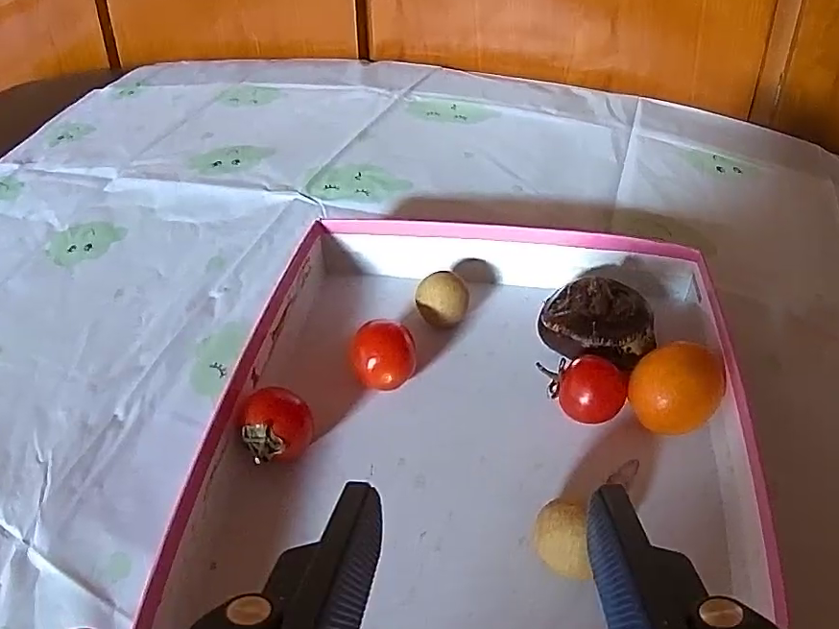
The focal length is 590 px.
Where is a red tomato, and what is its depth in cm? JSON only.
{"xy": [381, 346], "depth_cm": 22.5}
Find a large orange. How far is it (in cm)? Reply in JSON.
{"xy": [680, 381], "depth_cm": 20.6}
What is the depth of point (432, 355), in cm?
25.0
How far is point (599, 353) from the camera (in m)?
0.231
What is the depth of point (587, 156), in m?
0.383
